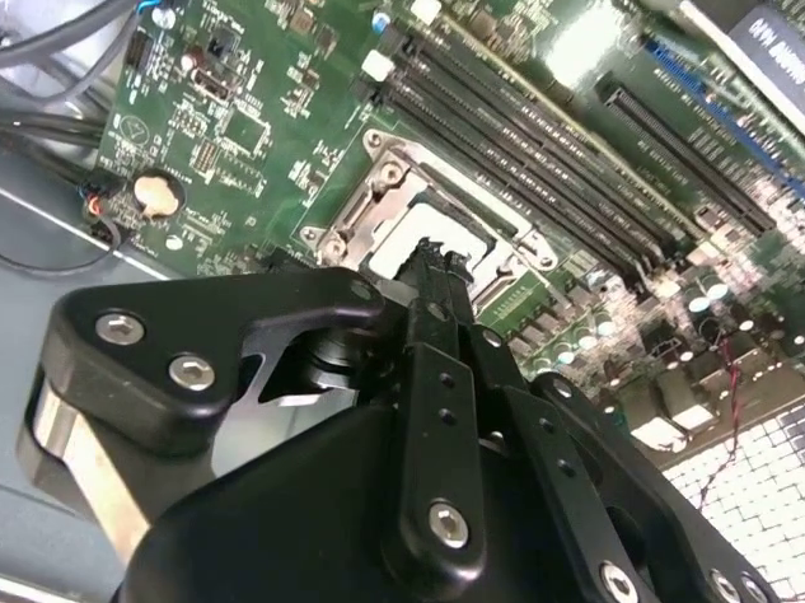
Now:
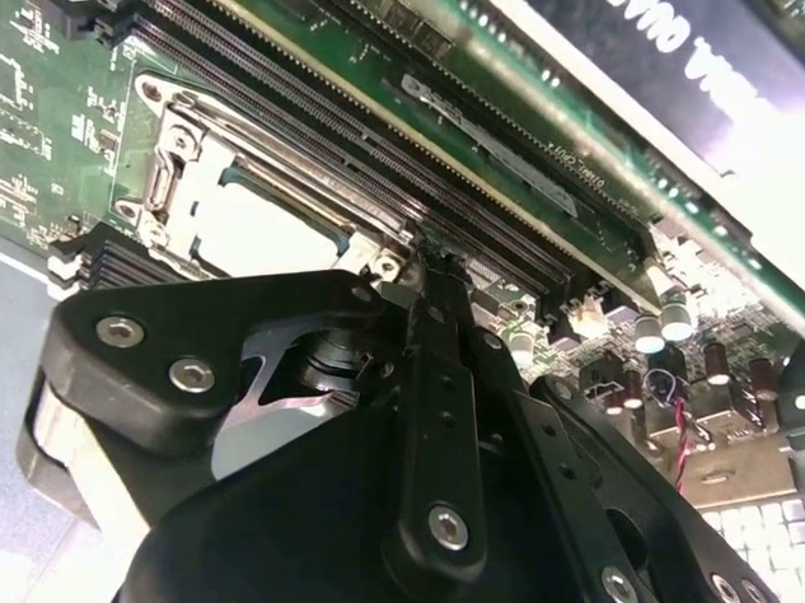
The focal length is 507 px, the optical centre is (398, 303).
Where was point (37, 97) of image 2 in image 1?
[273, 149]
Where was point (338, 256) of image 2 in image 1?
[483, 257]
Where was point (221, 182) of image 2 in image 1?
[410, 204]
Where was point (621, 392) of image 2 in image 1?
[679, 347]
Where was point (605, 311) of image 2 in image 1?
[679, 273]
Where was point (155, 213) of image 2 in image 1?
[342, 232]
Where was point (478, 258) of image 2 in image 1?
[580, 252]
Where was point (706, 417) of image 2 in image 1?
[740, 357]
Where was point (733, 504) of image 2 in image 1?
[769, 415]
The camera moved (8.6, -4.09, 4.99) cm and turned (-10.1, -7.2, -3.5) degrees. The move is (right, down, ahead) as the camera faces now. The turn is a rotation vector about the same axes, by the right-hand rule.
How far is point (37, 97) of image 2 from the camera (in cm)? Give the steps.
Match in image 1: (273, 149)
Lens distortion: small
Corrected for the turn = (273, 149) rotated by (10.1, 7.2, 3.5) degrees = (345, 44)
Disparity in x = 345 − 37 = 308 px
Pixels from centre = 345 − 398 = -53 px
Depth = (focal length × move right − pixels from centre × move ahead) ÷ disparity = (507 × 8.6 − (-53) × 4.99) ÷ 308 = (4360.2 − (-264.47)) ÷ 308 = 4624.67 ÷ 308 = 15.0 cm
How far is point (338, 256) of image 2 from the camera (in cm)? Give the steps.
Match in image 1: (483, 257)
Lens distortion: small
Corrected for the turn = (483, 257) rotated by (10.1, 7.2, 3.5) degrees = (560, 169)
Disparity in x = 560 − 338 = 222 px
Pixels from centre = 560 − 398 = 162 px
Depth = (focal length × move right − pixels from centre × move ahead) ÷ disparity = (507 × 8.6 − 162 × 4.99) ÷ 222 = (4360.2 − 808.38) ÷ 222 = 3551.82 ÷ 222 = 16.0 cm
